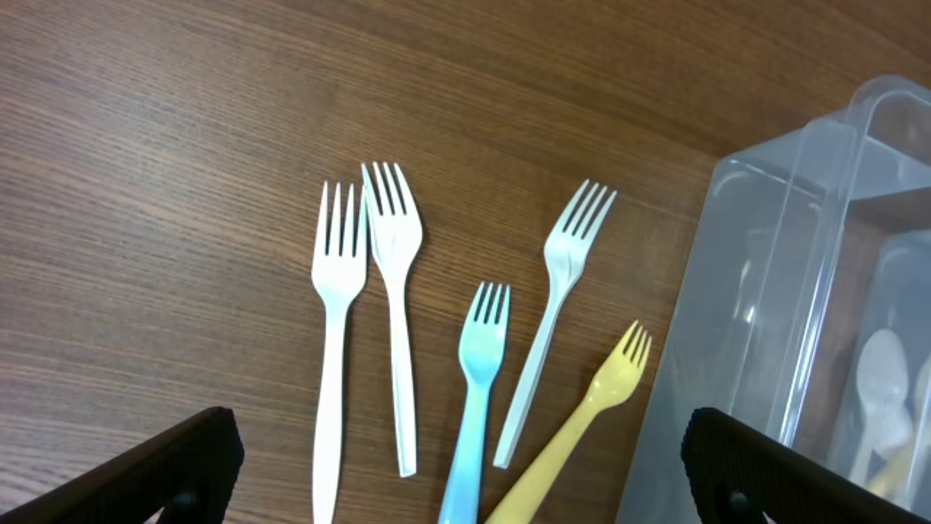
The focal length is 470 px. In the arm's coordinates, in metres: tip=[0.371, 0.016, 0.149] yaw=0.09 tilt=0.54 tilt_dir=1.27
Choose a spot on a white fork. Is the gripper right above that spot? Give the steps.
White fork: at (338, 271)
Where the gripper would land: (396, 338)
Error right in the picture ≈ -0.030 m
Error up in the picture ≈ 0.034 m
Picture right, in the arm's axes = (cos(yaw), sin(yaw)) = (cos(0.09), sin(0.09)) = (0.996, 0.090)
Picture up, in the arm's axes = (-sin(yaw), cos(yaw)) = (-0.090, 0.996)
Move = error right × picture right + error up × picture up = -0.030 × (0.996, 0.090) + 0.034 × (-0.090, 0.996) = (-0.033, 0.031) m
Goal = tip + move = (0.371, 0.016) + (-0.033, 0.031) = (0.338, 0.047) m
Length of the move = √((-0.033)² + 0.031²) = 0.045 m
Lined up (within 0.02 m)? 0.045 ≥ 0.02, so no
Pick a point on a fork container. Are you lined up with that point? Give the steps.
Fork container: at (809, 270)
Where the gripper would land: (396, 338)
Error right in the picture ≈ 0.176 m
Error up in the picture ≈ 0.037 m
Picture right, in the arm's axes = (cos(yaw), sin(yaw)) = (cos(0.09), sin(0.09)) = (0.996, 0.090)
Picture up, in the arm's axes = (-sin(yaw), cos(yaw)) = (-0.090, 0.996)
Move = error right × picture right + error up × picture up = 0.176 × (0.996, 0.090) + 0.037 × (-0.090, 0.996) = (0.172, 0.053) m
Goal = tip + move = (0.371, 0.016) + (0.172, 0.053) = (0.543, 0.069) m
Length of the move = √(0.172² + 0.053²) = 0.180 m
Lined up (within 0.02 m)? 0.180 ≥ 0.02, so no
